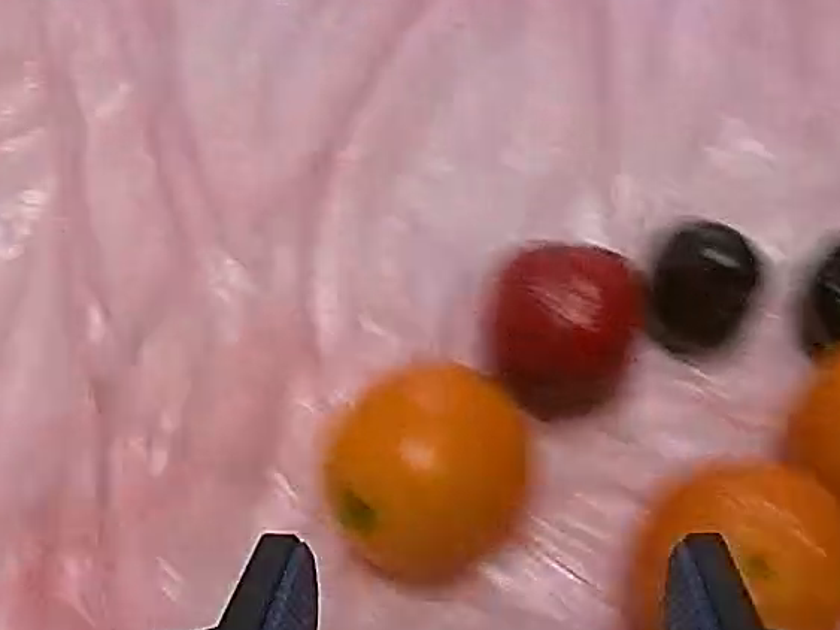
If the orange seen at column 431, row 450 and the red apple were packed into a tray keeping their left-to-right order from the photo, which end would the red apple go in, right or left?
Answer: Right.
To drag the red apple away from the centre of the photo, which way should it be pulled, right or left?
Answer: Right.
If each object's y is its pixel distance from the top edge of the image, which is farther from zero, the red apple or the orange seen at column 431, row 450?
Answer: The orange.
